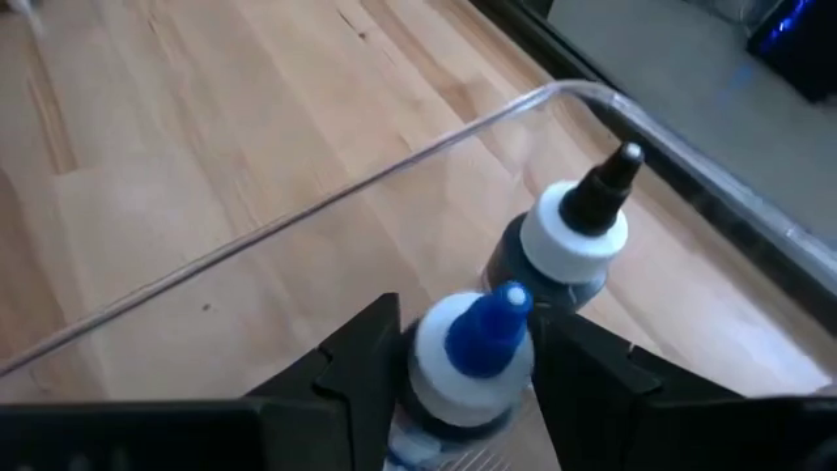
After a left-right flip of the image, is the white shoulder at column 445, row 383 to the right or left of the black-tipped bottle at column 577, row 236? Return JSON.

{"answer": "right"}

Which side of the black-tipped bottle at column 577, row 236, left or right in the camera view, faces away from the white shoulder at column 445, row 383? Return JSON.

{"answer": "right"}

